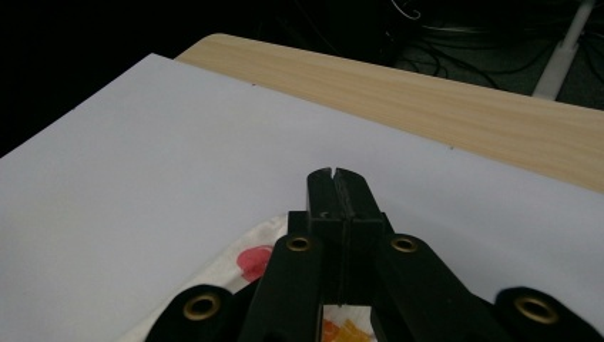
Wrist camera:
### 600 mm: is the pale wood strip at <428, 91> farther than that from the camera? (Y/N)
N

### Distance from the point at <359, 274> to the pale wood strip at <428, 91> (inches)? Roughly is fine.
10 in

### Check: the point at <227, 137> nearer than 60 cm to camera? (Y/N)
Y

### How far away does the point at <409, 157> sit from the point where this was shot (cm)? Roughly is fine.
22 cm

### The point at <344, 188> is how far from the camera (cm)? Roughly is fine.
9 cm

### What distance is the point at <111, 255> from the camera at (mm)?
224 mm

